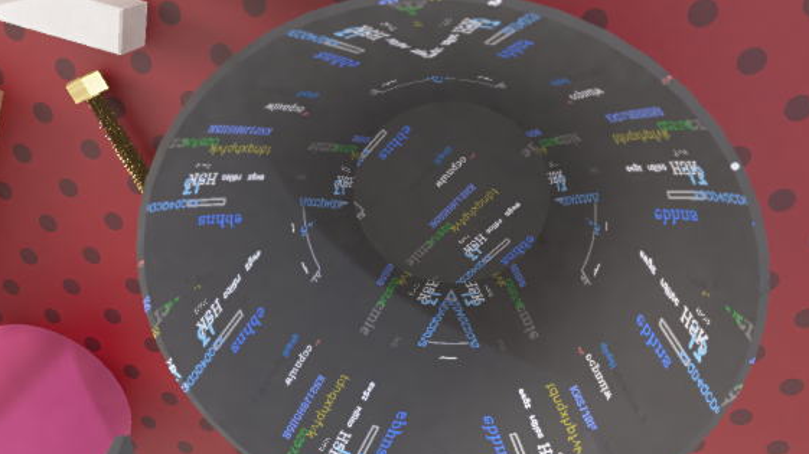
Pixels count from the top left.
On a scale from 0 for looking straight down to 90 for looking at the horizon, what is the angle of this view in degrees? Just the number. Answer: 26
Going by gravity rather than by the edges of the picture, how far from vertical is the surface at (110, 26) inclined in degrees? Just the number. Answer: 90
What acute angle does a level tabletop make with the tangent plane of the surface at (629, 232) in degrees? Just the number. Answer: 62
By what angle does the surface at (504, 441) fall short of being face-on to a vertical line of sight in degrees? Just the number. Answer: 63
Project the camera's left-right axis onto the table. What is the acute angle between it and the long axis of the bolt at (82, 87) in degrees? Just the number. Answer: 66
